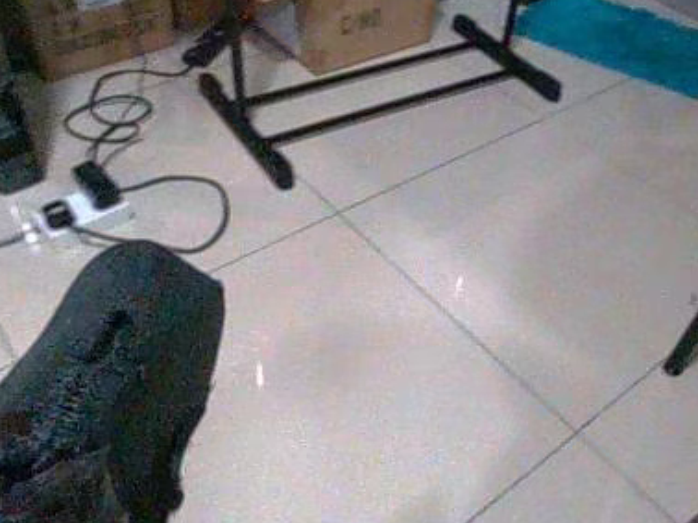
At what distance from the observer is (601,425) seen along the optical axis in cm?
101.6

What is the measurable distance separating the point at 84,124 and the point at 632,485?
1150mm

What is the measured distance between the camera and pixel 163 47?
1645 mm

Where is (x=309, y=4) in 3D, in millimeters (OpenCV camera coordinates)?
(-78, -509, 1467)

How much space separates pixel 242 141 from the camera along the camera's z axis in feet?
4.598

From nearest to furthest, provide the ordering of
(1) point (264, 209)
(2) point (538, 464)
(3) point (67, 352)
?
(3) point (67, 352), (2) point (538, 464), (1) point (264, 209)

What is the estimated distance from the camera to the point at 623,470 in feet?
3.198

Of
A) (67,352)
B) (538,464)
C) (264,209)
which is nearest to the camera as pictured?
(67,352)

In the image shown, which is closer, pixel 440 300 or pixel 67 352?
pixel 67 352

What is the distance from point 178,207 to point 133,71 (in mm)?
441

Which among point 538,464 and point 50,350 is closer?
point 50,350

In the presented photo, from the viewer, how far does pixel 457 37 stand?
168.9 cm

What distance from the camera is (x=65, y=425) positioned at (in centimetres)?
6.8

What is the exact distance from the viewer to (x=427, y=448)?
100.3 centimetres

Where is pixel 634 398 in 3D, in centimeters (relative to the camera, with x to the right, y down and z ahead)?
(40.5, 19.4, 104.3)

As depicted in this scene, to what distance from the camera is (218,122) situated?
57.83 inches

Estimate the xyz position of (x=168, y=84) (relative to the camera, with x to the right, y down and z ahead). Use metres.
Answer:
(-0.368, -0.366, 1.555)

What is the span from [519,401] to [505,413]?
2.9 cm

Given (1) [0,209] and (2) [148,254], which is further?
(1) [0,209]

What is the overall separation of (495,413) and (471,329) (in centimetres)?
14.2

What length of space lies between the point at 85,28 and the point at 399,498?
1127 mm

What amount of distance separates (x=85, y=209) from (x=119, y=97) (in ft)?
1.232

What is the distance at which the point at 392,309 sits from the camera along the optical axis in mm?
1155
